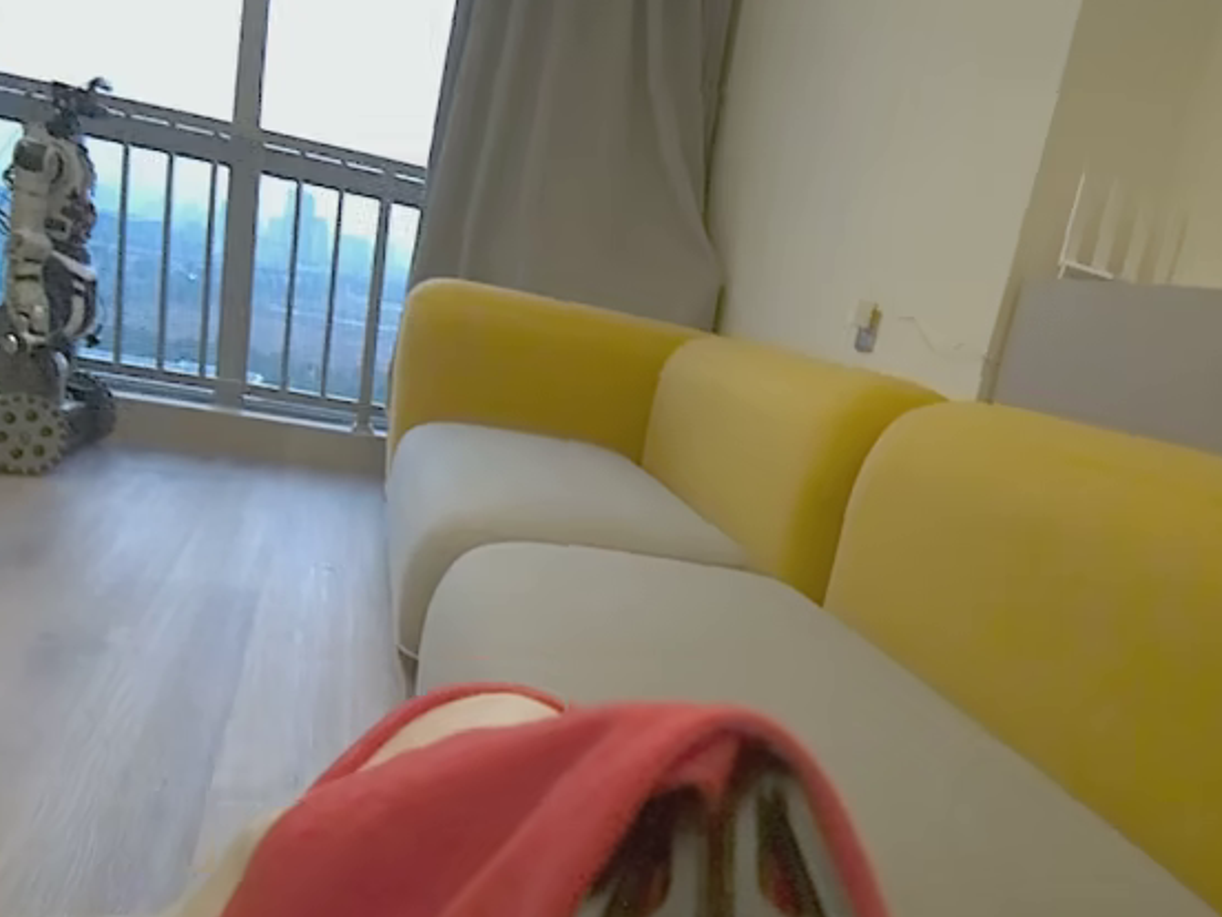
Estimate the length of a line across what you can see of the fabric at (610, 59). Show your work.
True size ≈ 82.2 cm
Endpoints: (454, 35), (725, 78)
Size in pixels = sqrt((725 - 454)^2 + (78 - 35)^2) = 274 px
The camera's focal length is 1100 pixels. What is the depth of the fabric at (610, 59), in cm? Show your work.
Distance from the camera = focal length * true size / size in pixels = 1100 * 82.2 / 274 = 330.0 cm
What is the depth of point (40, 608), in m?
1.893
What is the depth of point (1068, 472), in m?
1.227
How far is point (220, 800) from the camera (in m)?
1.394
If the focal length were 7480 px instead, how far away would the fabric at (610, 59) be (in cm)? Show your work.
Distance from the camera = focal length * true size / size in pixels = 7480 * 82.2 / 274 = 2244.0 cm
